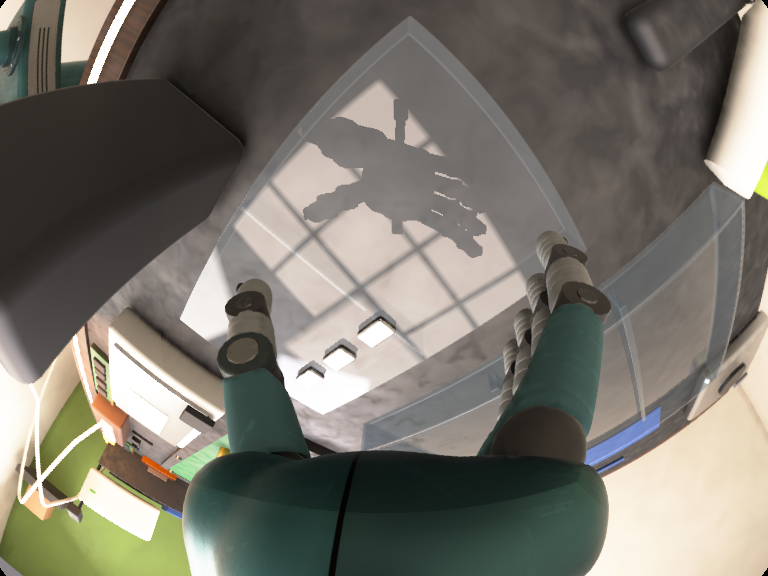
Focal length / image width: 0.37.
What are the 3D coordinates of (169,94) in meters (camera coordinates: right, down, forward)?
(-0.167, -0.150, 0.142)

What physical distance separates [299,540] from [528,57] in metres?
0.263

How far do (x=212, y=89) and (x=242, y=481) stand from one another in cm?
26.4

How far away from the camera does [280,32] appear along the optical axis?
14.4cm

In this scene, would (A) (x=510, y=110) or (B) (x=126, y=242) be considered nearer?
(B) (x=126, y=242)

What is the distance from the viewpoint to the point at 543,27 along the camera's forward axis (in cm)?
12.8

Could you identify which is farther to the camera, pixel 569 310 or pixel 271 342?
pixel 271 342

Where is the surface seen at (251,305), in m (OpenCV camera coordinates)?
(-0.061, 0.008, 0.121)

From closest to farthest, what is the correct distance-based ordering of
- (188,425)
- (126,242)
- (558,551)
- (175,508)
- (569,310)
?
(558,551) → (569,310) → (126,242) → (188,425) → (175,508)

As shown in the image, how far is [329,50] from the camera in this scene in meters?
0.155

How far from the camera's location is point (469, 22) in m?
0.136

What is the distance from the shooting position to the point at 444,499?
0.027m

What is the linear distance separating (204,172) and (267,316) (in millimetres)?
108

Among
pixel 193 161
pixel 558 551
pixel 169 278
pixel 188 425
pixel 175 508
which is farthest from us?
pixel 175 508

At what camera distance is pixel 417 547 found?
21 millimetres

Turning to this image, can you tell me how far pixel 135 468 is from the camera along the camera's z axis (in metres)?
0.929

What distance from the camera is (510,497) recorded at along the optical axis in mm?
27

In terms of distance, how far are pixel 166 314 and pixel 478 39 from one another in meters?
0.458

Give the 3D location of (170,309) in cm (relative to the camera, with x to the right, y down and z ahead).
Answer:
(-28.4, 2.9, 30.7)

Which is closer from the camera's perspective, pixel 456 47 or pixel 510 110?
pixel 456 47

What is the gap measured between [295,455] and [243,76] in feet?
0.818

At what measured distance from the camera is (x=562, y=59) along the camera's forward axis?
140 mm

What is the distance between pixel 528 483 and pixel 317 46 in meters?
0.247
